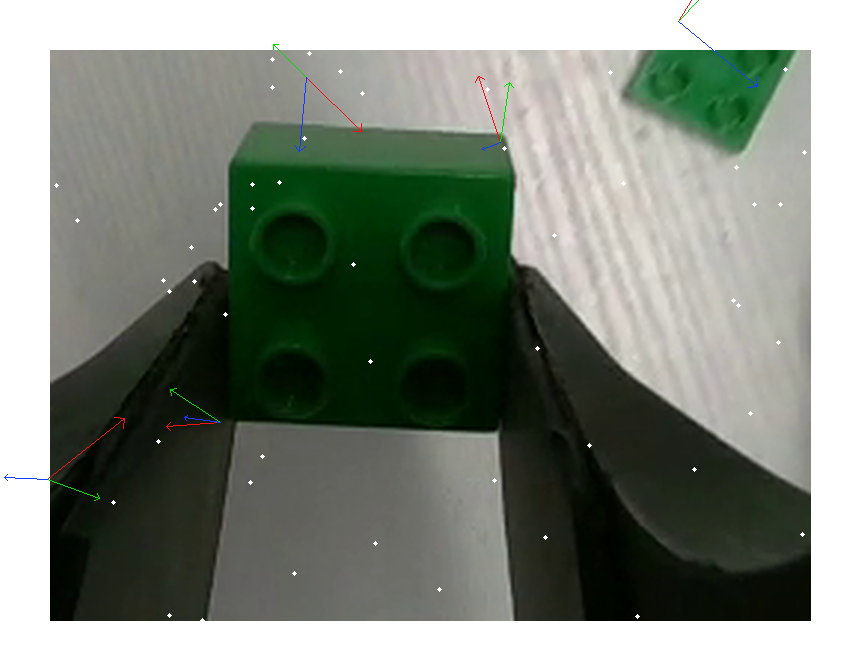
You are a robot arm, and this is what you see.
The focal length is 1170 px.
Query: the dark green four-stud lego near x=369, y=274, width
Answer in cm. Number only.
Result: 3.1
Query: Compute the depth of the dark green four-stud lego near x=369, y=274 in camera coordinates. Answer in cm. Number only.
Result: 12.8
